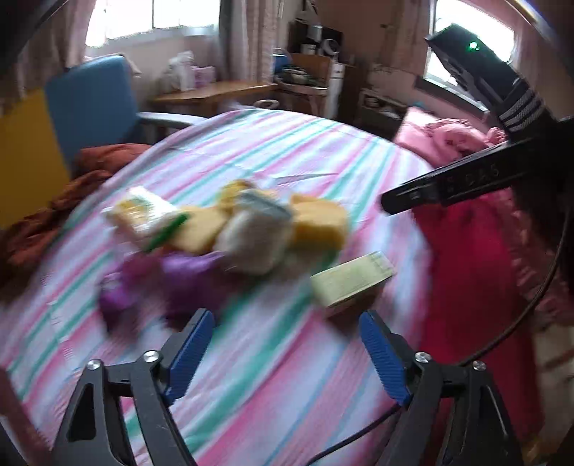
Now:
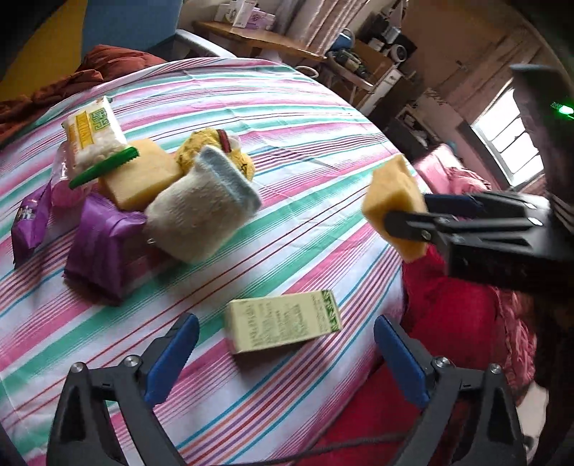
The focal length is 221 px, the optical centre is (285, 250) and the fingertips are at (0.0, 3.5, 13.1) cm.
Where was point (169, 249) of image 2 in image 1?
[247, 268]
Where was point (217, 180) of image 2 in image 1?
[261, 209]
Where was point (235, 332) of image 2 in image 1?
[323, 293]
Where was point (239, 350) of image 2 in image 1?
[331, 302]
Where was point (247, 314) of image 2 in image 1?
[325, 280]
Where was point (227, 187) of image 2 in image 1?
[272, 210]
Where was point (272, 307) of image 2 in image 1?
[339, 270]
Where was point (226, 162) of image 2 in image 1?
[260, 196]
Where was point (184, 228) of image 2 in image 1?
[253, 247]
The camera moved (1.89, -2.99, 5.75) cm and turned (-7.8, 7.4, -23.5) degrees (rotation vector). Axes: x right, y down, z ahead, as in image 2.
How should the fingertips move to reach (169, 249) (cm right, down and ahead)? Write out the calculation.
In image 1: (247, 268)
Lens distortion: too large to triangulate
Estimated depth ≈ 13.5 cm
Right of the camera ≈ -7.9 cm
Down from the camera ≈ -0.1 cm
Offset = (right, down, depth) - fingertips = (-7.9, -0.1, 13.5) - (0.0, 3.5, 13.1) = (-7.9, -3.6, 0.4) cm
Is that point where the fingertips would close? no
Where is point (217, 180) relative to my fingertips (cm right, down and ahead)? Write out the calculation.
In image 1: (261, 209)
Lens distortion: too large to triangulate
Estimated depth ≈ 12.6 cm
Right of the camera ≈ -4.1 cm
Down from the camera ≈ -4.3 cm
Offset = (right, down, depth) - fingertips = (-4.1, -4.3, 12.6) - (0.0, 3.5, 13.1) = (-4.1, -7.8, -0.5) cm
Is that point where the fingertips would close? no
